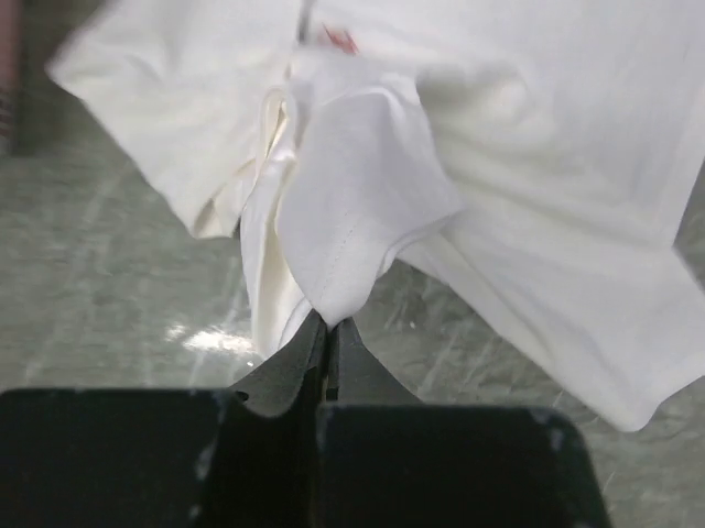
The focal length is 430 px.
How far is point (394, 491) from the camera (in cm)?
3.0
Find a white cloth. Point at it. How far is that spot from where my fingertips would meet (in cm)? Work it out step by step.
Where the fingertips would meet: pixel (333, 318), depth ≈ 14.9 cm
White cloth: pixel (586, 246), depth ≈ 35.3 cm
Forward = object depth - fingertip depth = 35.3 - 14.9 = 20.4 cm
Right of the fingertips ≈ 20.0 cm
Down from the fingertips ≈ -3.4 cm
Total distance = sqrt(forward^2 + right^2 + down^2) = sqrt(20.4^2 + 20.0^2 + (-3.4)^2) = 28.8 cm
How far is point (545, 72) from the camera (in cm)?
34.2
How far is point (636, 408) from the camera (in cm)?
36.2
